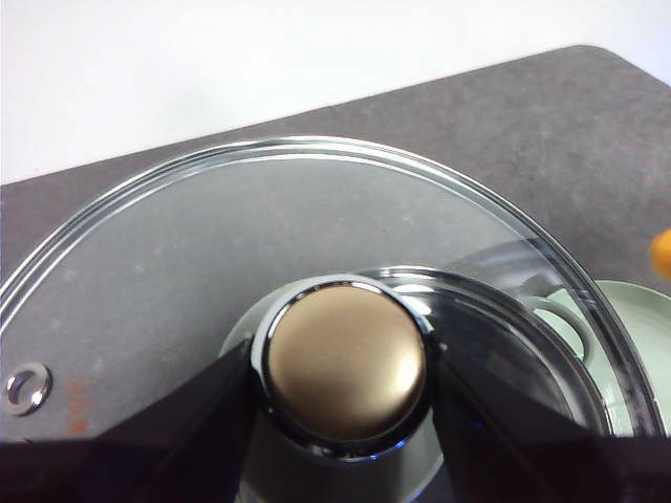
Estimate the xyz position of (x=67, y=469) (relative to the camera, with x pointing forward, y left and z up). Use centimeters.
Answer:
(5.3, 3.1, -2.4)

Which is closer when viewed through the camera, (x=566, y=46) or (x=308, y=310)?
(x=308, y=310)

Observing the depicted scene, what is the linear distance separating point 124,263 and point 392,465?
0.131 meters

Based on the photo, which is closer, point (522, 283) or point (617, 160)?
point (522, 283)

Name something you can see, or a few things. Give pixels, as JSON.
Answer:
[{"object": "glass lid", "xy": [190, 241]}]

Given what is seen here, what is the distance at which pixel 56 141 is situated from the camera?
0.645 metres

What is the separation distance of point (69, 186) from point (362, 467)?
68.0 cm

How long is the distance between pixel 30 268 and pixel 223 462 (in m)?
0.127

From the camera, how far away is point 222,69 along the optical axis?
2.233ft

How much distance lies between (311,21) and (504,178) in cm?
35.9

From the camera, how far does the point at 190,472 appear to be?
83 millimetres

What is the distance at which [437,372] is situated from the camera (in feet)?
0.368

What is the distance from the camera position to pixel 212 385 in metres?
0.099

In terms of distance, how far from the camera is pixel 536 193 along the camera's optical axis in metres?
0.659

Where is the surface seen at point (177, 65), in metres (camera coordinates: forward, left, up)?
(0.650, 0.225, 0.254)

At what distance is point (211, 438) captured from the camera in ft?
0.298

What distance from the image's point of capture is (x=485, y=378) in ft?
0.331

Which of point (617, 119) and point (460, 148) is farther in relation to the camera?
point (617, 119)
